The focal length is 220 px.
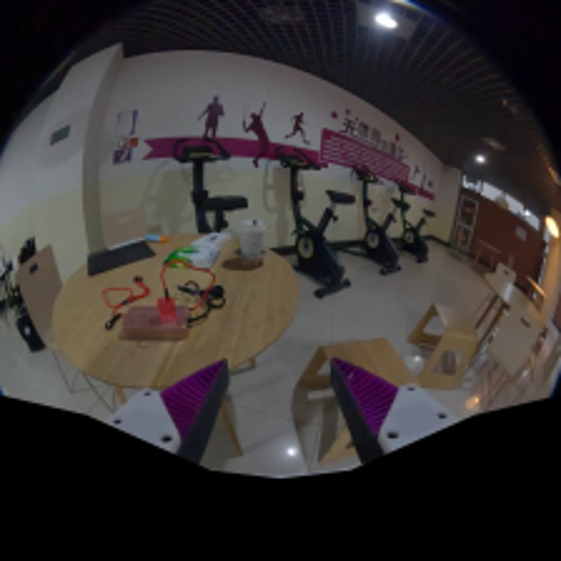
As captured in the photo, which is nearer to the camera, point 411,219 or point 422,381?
point 422,381

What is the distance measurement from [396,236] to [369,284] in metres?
2.455

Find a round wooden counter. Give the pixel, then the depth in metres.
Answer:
[239,314], 0.524 metres

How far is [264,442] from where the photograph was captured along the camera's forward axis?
32.96 inches

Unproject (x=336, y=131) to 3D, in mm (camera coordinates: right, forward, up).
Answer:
(803, 2530, 2117)

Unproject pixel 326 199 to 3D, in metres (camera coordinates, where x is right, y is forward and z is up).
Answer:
(0.672, 2.997, 1.172)

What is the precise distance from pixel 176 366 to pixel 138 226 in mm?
1549

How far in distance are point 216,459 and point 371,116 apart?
14.615ft

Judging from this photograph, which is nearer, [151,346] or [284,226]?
[151,346]

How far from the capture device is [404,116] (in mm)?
2631

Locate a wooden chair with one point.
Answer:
(31, 296)

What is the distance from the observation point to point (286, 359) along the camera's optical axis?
1.368 m

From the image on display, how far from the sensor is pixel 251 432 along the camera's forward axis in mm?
879

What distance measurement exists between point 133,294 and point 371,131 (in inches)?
154.64

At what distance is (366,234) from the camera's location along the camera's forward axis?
10.214 ft

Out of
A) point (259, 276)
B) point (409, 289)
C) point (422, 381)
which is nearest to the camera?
point (259, 276)

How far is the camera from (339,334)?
165.1 centimetres

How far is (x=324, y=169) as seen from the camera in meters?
2.743

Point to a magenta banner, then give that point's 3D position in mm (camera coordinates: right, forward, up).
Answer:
(274, 154), at (-76, 2304, 1493)

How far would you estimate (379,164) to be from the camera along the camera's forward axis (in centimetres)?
323.2

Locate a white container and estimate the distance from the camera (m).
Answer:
(244, 241), 0.730 m
